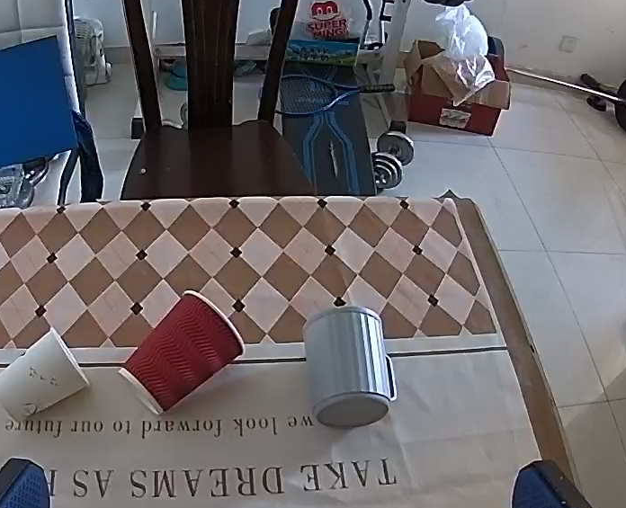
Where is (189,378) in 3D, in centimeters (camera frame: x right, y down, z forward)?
(-12.5, 12.5, 54.2)

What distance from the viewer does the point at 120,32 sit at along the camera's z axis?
7.778ft

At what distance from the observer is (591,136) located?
257.0 cm

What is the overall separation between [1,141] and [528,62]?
2.635 metres

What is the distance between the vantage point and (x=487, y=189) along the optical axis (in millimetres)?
2122

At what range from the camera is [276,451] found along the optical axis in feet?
1.806

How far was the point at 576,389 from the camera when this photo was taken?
1.533 metres

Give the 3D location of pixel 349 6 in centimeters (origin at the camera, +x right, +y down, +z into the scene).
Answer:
(16.0, -102.6, 213.5)

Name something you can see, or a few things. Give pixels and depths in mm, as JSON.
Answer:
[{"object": "red cup", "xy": [183, 354], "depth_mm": 538}]

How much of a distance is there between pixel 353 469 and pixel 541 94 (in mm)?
2773

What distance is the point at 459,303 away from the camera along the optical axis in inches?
28.12

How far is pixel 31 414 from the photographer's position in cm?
51.7

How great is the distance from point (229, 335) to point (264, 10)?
2.086 m

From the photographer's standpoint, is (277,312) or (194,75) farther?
(194,75)

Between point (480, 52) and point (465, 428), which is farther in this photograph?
point (480, 52)

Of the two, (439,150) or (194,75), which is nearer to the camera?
(194,75)

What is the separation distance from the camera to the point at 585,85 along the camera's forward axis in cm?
284.9

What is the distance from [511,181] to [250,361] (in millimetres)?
1848
